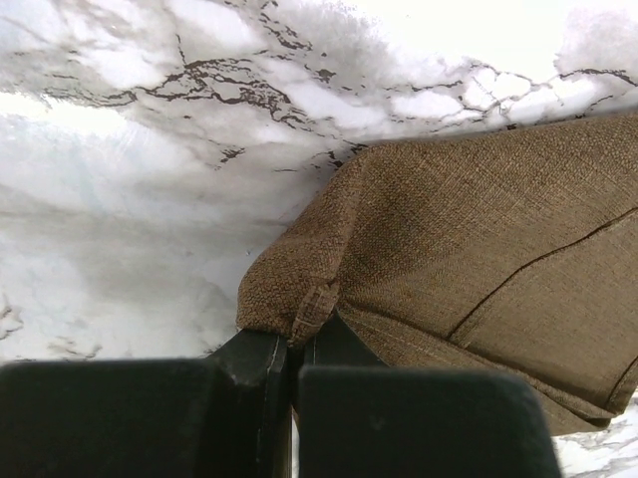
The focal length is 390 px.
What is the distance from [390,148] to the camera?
126 mm

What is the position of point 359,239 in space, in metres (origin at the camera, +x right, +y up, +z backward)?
(0.014, 0.002, -0.143)

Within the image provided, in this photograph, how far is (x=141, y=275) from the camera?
0.441 ft

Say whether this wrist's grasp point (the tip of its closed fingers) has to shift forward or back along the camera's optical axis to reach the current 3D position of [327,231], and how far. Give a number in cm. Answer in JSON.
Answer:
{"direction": "back", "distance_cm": 3.2}

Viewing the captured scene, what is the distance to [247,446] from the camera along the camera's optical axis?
0.055 metres

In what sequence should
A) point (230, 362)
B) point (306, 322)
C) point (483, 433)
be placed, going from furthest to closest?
point (306, 322)
point (230, 362)
point (483, 433)

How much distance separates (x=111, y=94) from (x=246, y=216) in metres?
0.052

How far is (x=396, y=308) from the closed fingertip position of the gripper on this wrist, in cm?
4.5

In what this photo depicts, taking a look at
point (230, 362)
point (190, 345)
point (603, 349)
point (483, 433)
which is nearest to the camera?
point (483, 433)

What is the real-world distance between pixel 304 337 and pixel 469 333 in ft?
0.418

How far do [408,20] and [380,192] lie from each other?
0.052 metres

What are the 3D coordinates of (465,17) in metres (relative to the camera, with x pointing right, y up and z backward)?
(0.041, 0.065, -0.111)

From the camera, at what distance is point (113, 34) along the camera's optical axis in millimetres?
94

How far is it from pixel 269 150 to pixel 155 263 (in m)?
0.056

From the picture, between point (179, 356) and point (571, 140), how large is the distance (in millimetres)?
169

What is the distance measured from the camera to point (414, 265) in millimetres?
153

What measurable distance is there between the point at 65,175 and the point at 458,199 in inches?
4.89

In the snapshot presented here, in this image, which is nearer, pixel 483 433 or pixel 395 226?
pixel 483 433

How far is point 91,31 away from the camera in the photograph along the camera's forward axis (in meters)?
0.093

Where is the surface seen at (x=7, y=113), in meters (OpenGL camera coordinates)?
(-0.080, 0.033, -0.098)

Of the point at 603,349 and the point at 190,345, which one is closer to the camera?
the point at 190,345

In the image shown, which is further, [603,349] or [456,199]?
[603,349]

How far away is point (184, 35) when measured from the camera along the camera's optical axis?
9.8 cm

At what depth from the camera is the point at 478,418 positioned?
3.0cm

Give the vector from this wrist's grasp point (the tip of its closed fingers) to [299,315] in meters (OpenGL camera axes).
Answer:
(0.001, 0.000, 0.048)

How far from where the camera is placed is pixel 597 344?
8.95 inches

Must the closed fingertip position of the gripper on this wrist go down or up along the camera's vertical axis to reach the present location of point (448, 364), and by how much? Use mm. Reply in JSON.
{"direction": "down", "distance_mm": 42}
